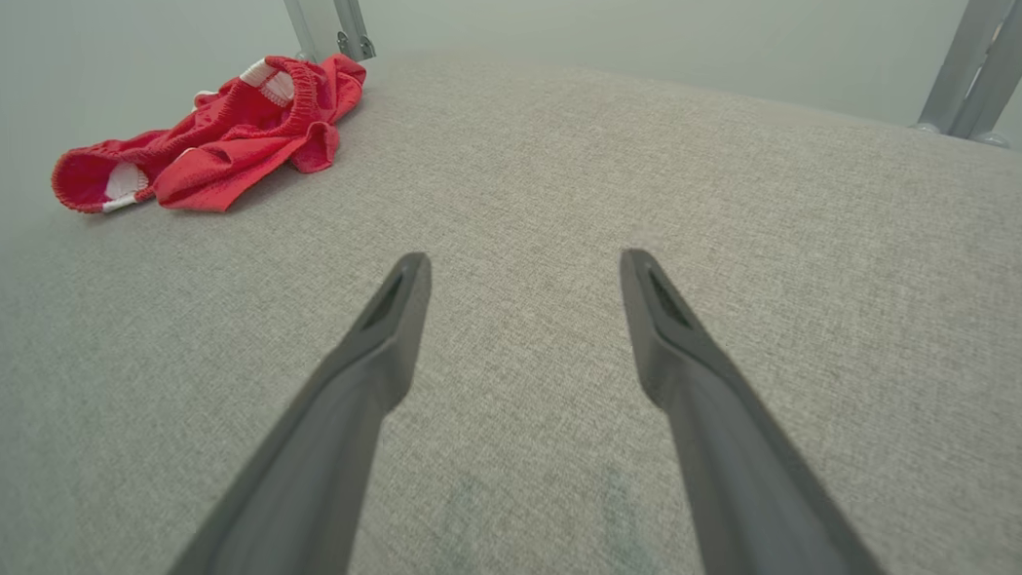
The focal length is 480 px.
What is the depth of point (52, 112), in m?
0.653
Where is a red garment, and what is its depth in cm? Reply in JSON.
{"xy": [258, 123], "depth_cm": 35.0}
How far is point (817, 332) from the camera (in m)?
0.183
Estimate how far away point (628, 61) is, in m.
0.720
